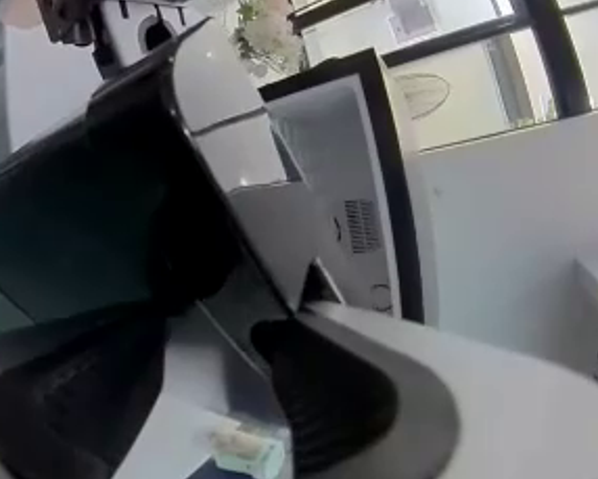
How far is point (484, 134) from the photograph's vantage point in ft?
8.975

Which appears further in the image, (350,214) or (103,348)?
(350,214)

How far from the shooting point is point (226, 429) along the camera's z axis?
26.71 inches

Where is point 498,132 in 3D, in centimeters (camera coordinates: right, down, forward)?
(187.2, -85.4, 266.8)

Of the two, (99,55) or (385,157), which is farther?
(385,157)

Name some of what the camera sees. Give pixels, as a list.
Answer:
- black door (72, 203)

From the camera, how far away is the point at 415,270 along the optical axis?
32.1cm

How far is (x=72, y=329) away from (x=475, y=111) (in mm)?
3353

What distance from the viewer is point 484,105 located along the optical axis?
2.659 m

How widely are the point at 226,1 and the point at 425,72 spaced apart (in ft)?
6.539

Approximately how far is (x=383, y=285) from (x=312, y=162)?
0.225 meters

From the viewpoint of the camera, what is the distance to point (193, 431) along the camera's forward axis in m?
0.700

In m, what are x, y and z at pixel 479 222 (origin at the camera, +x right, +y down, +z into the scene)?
(1.612, -0.081, 2.781)

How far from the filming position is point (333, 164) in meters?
0.500

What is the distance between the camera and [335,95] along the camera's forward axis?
12.18 inches

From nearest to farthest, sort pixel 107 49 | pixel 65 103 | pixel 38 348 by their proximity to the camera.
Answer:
pixel 38 348 → pixel 107 49 → pixel 65 103

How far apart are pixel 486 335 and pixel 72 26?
3.597 m

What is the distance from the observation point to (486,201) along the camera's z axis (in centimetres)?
272.1
